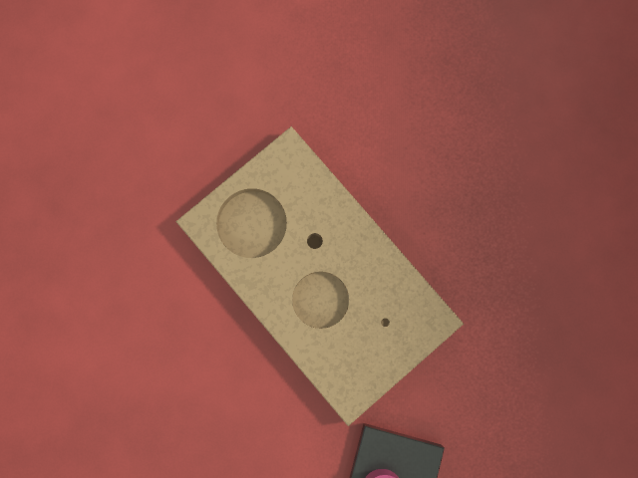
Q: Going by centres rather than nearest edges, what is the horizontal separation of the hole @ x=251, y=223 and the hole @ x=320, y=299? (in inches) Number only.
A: 2
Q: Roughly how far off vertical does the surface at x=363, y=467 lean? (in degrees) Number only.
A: 90
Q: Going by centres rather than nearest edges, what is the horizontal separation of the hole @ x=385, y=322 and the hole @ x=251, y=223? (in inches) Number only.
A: 3
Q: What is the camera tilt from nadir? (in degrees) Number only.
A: 7
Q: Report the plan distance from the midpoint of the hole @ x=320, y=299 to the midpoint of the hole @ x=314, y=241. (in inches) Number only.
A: 1
